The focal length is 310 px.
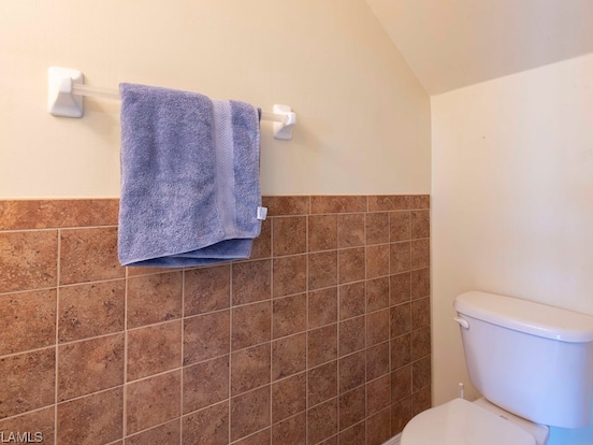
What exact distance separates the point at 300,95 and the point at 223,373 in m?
0.94

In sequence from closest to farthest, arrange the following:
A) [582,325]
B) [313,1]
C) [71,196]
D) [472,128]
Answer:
[71,196], [582,325], [313,1], [472,128]

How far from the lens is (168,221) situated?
0.74 m

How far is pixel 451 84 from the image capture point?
4.46 feet

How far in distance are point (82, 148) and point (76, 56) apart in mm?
216

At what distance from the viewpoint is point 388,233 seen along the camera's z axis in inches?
51.9

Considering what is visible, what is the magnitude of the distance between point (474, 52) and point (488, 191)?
564 mm

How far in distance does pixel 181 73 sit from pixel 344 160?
2.03ft

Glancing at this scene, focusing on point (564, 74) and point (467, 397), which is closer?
point (564, 74)

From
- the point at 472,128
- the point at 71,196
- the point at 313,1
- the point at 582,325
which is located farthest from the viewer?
the point at 472,128

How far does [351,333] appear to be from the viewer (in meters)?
1.20

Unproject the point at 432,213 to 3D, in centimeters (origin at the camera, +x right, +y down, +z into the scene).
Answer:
(68, -5, 150)

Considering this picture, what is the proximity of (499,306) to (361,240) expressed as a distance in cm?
55

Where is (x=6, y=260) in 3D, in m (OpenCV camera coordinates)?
(-0.61, 0.08, 0.69)

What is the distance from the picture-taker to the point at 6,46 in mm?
688

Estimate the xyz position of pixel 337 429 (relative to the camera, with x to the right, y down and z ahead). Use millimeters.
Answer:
(160, 787, 1170)

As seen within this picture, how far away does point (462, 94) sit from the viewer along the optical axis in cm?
135

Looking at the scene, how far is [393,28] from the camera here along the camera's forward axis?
1275 millimetres

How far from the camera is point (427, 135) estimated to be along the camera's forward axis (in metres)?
1.47

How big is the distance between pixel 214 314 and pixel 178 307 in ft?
0.34

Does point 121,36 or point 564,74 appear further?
point 564,74

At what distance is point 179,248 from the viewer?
2.42 ft

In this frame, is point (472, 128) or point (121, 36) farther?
point (472, 128)
